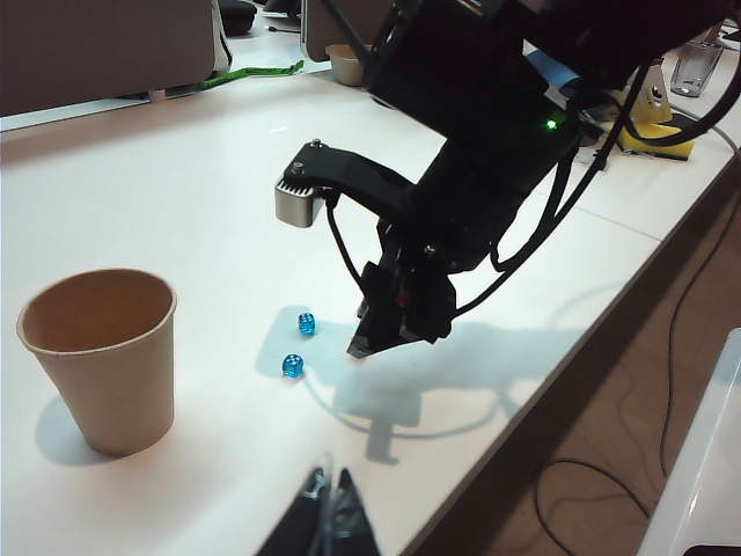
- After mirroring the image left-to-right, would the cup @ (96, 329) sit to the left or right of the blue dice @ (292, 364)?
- right
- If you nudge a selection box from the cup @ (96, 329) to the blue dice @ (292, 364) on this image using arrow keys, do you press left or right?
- right
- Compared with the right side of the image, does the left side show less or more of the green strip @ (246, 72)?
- more
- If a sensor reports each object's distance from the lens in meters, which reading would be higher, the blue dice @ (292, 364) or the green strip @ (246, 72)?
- the green strip
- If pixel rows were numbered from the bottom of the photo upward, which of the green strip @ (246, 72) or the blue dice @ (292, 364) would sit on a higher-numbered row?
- the green strip
